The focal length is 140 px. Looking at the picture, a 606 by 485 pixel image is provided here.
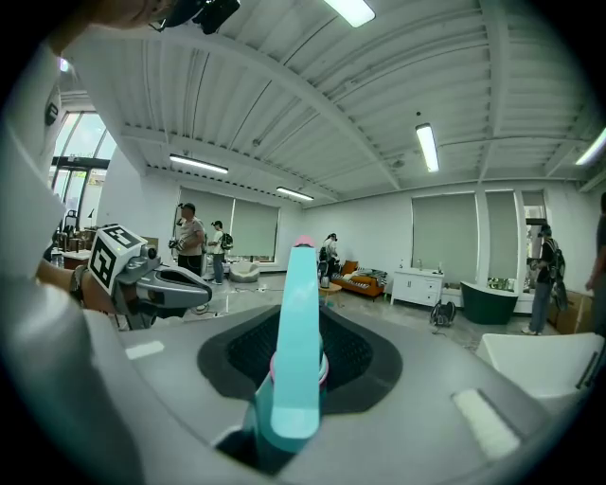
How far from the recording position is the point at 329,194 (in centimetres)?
416.6

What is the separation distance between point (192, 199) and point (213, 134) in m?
2.725

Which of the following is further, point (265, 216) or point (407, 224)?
point (265, 216)

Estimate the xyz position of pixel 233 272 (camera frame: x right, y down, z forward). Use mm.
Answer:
(-2038, 1000, 3910)

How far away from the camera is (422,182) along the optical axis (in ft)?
8.593

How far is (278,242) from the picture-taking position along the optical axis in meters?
5.550

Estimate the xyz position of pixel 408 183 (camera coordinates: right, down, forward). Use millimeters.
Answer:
(2535, -1320, 2875)

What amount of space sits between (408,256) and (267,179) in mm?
4244

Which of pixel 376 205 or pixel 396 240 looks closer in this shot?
pixel 396 240

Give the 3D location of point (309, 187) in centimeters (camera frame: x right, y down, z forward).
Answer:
(16.4, -136.7, 371.0)

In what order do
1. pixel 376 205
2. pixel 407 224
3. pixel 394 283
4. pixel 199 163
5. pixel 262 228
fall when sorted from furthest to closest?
1. pixel 262 228
2. pixel 376 205
3. pixel 407 224
4. pixel 394 283
5. pixel 199 163

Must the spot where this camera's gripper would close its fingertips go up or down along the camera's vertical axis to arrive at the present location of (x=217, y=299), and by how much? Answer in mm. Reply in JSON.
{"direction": "down", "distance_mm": 1151}

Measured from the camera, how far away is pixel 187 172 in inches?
129.68

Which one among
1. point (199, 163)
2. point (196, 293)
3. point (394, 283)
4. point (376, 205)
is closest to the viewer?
point (196, 293)

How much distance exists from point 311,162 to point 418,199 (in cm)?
276.2

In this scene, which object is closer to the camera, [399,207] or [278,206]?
[399,207]

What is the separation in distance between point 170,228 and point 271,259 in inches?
142.39

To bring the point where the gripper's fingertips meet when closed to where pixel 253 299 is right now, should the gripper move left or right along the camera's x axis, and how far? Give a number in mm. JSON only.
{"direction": "left", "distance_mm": 1011}

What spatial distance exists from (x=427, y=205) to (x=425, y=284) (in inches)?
73.71

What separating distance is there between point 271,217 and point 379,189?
3835 millimetres

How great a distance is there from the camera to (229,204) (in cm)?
449.2

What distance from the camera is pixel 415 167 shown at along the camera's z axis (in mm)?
2311

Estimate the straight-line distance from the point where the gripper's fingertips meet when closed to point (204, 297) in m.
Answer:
0.155

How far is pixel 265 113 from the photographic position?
1.559m

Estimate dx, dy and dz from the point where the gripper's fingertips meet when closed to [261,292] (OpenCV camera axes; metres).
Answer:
(-0.971, 1.231, 3.117)

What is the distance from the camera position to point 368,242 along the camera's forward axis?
12.626ft

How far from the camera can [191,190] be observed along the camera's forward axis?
3696mm
